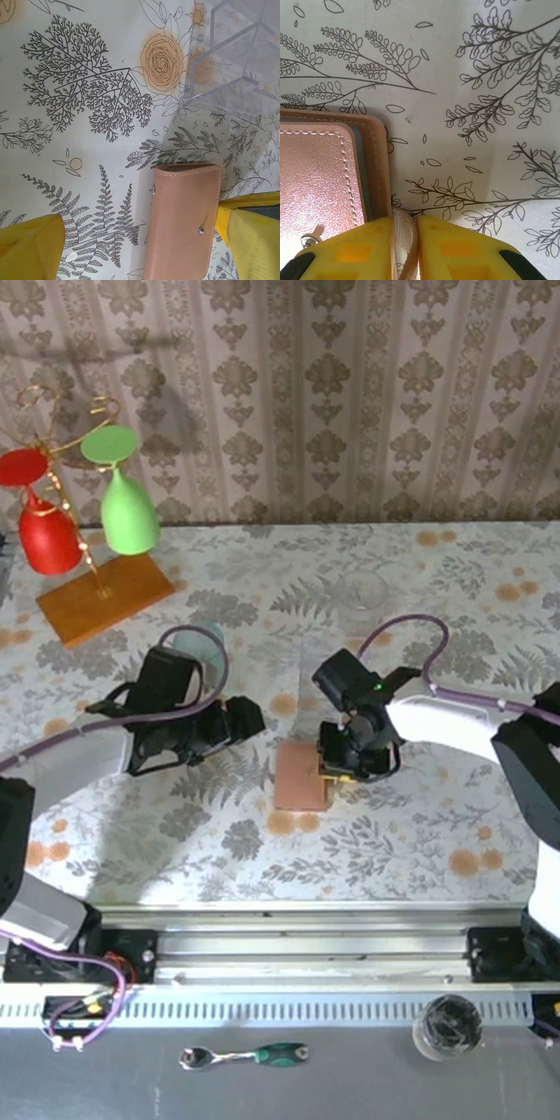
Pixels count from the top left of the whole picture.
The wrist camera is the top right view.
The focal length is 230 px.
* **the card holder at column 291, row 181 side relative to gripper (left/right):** left
